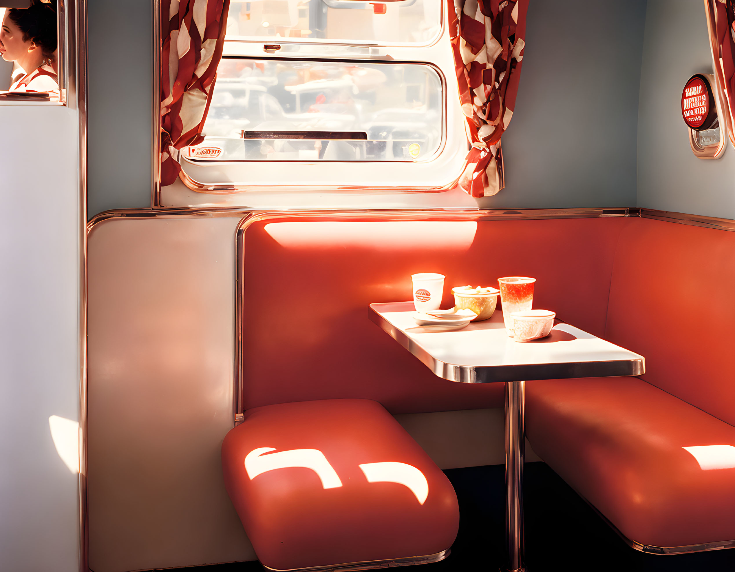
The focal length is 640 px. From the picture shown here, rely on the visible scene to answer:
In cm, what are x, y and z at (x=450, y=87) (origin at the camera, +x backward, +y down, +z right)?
(-246, -76, 32)

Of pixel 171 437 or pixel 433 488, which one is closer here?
pixel 433 488

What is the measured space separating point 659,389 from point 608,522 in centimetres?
69

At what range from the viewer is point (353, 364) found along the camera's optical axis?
7.54 ft

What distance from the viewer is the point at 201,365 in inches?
87.3

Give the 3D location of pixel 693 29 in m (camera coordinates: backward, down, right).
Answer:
(-2.34, -0.93, 1.18)

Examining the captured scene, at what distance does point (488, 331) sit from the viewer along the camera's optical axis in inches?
71.3

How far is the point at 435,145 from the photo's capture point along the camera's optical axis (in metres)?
2.50

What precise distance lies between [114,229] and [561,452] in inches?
62.8

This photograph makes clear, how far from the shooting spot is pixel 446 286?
235 centimetres

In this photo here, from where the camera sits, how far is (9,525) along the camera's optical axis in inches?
67.5

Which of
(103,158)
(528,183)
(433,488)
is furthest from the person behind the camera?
(528,183)

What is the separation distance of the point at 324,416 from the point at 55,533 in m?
0.82

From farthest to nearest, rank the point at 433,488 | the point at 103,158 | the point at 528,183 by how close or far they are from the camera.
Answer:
the point at 528,183 → the point at 103,158 → the point at 433,488

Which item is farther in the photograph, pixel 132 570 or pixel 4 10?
pixel 132 570

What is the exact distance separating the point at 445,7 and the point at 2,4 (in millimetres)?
1464

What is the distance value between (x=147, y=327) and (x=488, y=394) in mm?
1242

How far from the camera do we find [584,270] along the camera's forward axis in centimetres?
246

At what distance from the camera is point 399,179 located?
2445mm

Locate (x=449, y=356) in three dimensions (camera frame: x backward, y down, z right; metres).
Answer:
(-1.52, 0.17, 0.19)

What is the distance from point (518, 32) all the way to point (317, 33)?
28.7 inches

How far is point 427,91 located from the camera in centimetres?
246
